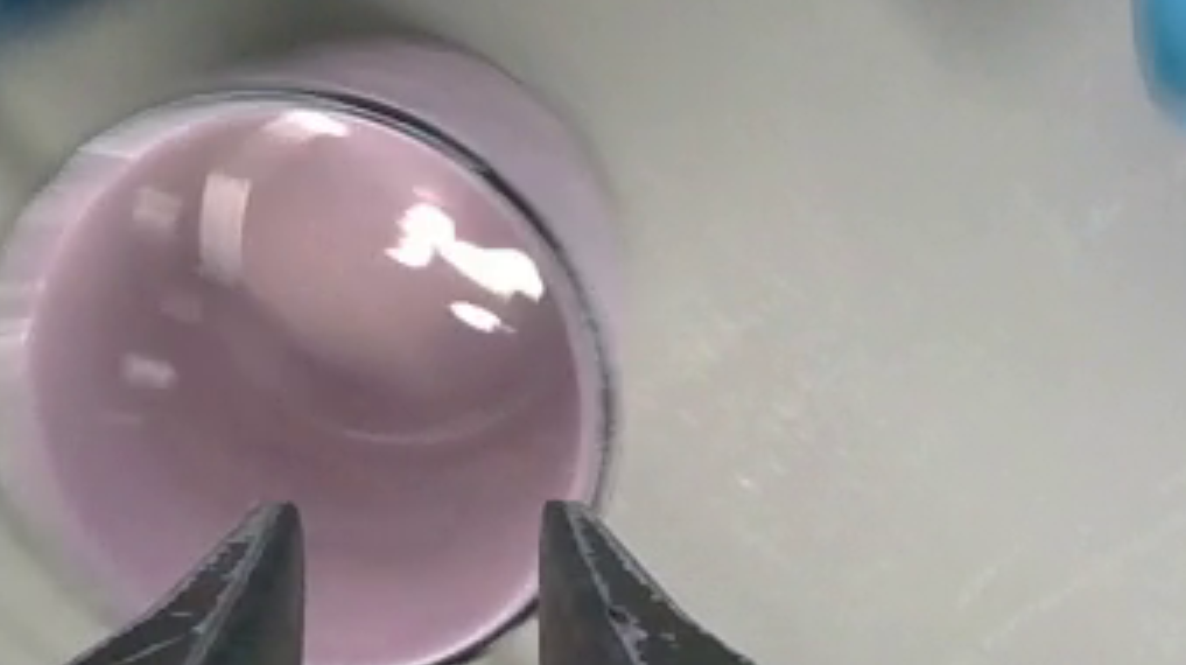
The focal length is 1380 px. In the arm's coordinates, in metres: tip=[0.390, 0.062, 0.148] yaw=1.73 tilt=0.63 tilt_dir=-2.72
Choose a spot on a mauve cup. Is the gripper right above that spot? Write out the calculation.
Mauve cup: pixel (299, 369)
Going straight down, the gripper lands at: (542, 294)
Offset right in the picture ≈ -0.045 m
Offset up in the picture ≈ -0.016 m
Picture right, in the arm's axes = (cos(yaw), sin(yaw)) = (cos(1.73), sin(1.73)) = (-0.159, 0.987)
Picture up, in the arm's axes = (-sin(yaw), cos(yaw)) = (-0.987, -0.159)
Move = offset right × picture right + offset up × picture up = -0.045 × (-0.159, 0.987) + (-0.016) × (-0.987, -0.159) = (0.023, -0.042) m
Target = tip + move = (0.390, 0.062) + (0.023, -0.042) = (0.413, 0.020) m
Distance to move = √(0.023² + (-0.042)²) = 0.048 m
Lined up (within 0.02 m)? 0.048 ≥ 0.02, so no
